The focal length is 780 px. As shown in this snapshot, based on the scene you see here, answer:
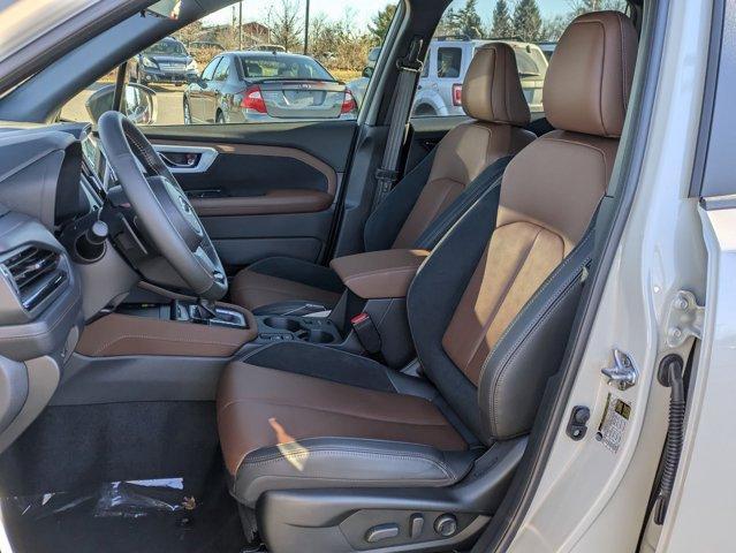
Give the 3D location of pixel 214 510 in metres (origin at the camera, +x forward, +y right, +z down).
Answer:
(2.03, -0.40, 0.61)

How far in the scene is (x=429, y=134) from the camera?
338cm

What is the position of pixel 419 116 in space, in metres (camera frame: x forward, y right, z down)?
(3.51, 0.23, -0.72)

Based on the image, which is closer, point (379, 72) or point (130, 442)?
point (130, 442)

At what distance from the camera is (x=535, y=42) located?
123 inches

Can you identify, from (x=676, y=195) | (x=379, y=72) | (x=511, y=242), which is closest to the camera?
(x=676, y=195)

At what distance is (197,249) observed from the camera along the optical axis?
1778 mm

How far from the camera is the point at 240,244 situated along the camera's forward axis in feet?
10.6

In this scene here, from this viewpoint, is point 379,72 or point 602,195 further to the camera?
point 379,72

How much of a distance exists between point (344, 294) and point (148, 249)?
2.90 ft

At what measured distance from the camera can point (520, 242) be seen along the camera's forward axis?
6.28 ft

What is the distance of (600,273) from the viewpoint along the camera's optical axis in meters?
1.33

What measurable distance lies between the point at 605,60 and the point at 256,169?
2.02 m

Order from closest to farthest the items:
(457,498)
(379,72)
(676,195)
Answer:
(676,195) < (457,498) < (379,72)

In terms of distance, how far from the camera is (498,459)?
1.62 m

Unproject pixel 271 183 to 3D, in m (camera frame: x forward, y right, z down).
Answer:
(3.38, -0.42, -0.40)

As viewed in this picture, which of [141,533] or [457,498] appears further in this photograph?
[141,533]

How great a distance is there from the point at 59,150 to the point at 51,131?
0.10 meters

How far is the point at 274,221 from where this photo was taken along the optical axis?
129 inches

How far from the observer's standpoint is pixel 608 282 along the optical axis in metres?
1.31

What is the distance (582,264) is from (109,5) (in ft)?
3.13

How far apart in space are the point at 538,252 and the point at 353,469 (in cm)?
68

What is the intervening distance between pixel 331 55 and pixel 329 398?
232 cm
